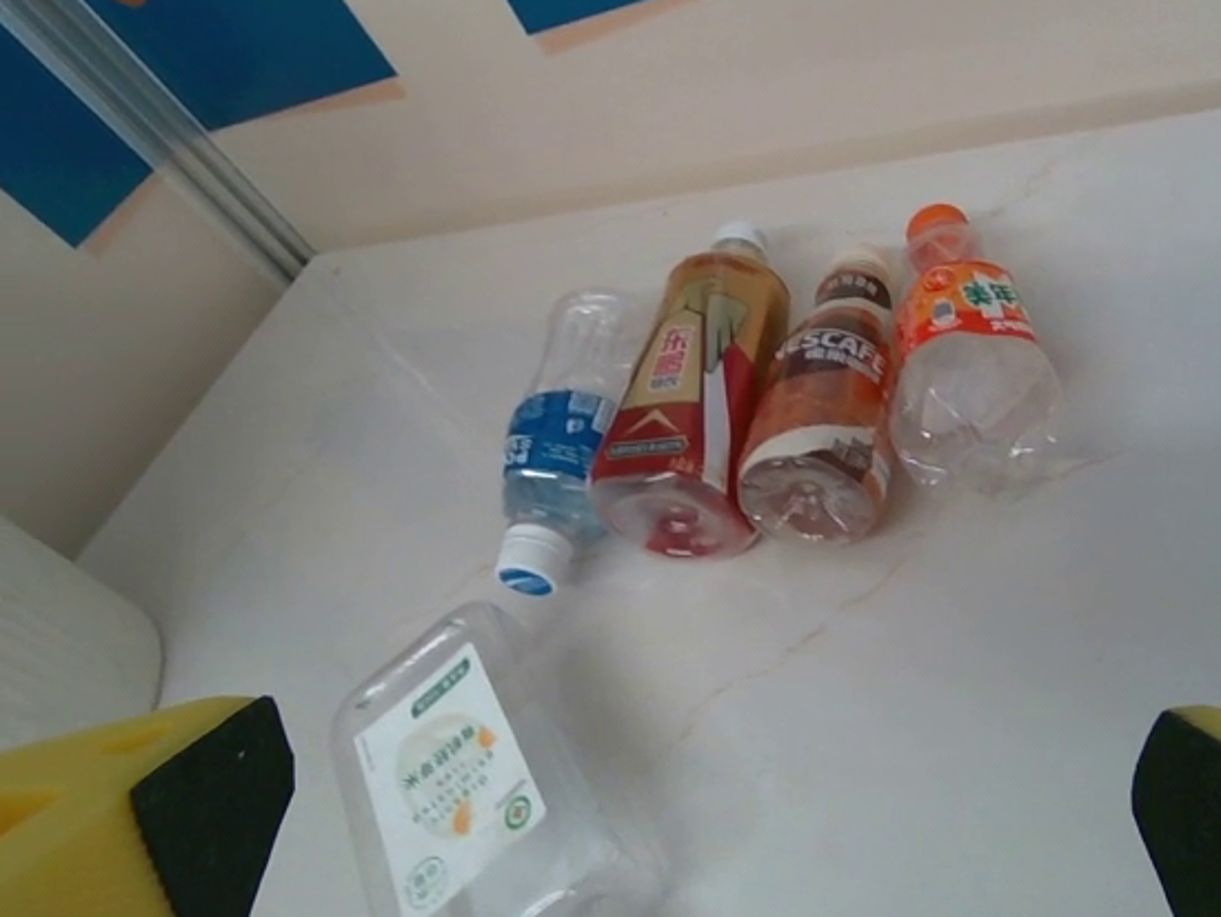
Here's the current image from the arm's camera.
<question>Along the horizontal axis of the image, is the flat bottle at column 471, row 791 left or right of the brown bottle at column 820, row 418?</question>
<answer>left</answer>
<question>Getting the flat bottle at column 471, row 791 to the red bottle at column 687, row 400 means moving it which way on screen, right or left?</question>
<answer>right</answer>
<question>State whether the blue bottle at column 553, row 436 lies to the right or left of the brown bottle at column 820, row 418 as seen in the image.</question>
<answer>left</answer>
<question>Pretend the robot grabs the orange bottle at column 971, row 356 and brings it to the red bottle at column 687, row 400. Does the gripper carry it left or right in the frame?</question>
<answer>left</answer>
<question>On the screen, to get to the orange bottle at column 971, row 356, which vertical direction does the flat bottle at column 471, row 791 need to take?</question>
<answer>up</answer>
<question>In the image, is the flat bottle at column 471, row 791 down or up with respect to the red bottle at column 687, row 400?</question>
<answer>down</answer>
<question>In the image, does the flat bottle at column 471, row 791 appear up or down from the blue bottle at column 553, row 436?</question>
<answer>down</answer>
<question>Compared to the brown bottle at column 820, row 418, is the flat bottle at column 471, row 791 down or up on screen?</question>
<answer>down</answer>
